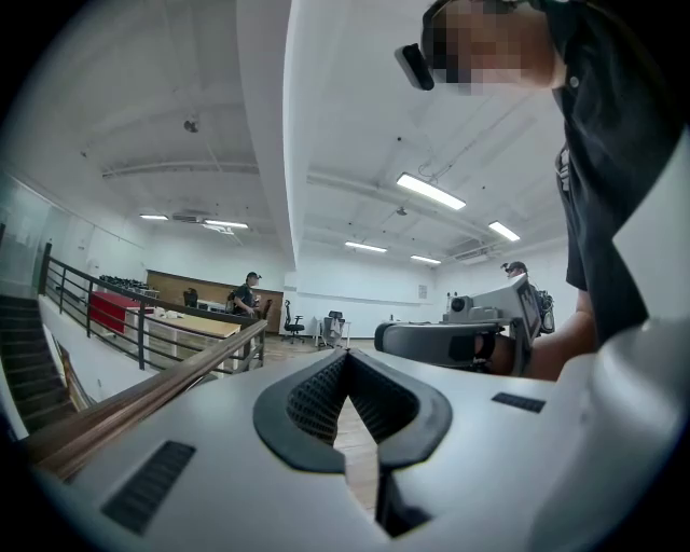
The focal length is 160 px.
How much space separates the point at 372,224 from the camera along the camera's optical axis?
14.405 ft

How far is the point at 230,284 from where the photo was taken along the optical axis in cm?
460.1

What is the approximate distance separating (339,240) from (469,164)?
13.277 feet

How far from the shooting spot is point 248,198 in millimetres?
3387

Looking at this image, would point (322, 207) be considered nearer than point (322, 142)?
No

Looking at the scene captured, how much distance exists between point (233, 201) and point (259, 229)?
1244 mm

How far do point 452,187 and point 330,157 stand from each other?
96.82 inches

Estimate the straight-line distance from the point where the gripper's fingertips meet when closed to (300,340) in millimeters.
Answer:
5163

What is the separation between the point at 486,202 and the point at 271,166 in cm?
431.6

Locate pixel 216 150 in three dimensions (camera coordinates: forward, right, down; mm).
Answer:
(2005, -2247, -2123)

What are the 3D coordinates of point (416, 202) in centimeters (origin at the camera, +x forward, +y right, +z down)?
(324.9, 159.4, -151.9)

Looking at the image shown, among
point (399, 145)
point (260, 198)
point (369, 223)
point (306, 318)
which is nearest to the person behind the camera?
point (399, 145)

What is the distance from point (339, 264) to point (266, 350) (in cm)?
354.7

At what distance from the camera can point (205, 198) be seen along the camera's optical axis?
3197 millimetres

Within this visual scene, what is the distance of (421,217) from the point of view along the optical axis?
12.431 feet

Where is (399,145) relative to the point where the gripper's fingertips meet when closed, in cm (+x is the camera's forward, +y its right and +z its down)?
(198.4, 85.5, -202.7)

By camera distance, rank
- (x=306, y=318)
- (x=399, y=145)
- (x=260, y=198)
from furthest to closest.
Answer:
(x=306, y=318) → (x=260, y=198) → (x=399, y=145)

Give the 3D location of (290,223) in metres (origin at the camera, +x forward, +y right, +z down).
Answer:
(1.960, -0.680, -0.601)

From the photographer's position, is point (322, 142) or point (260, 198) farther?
point (260, 198)

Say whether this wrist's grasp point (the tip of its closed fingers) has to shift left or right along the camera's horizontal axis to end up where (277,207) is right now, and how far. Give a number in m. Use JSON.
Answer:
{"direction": "left", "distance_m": 0.706}

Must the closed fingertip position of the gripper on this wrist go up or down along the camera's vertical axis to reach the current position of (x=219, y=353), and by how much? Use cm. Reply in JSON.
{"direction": "down", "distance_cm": 29.2}

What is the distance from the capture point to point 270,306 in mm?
4593

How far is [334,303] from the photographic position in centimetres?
550.6

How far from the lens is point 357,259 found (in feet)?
19.358

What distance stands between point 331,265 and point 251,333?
15.273 feet

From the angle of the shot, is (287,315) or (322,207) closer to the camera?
(322,207)

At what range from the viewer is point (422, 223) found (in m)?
4.062
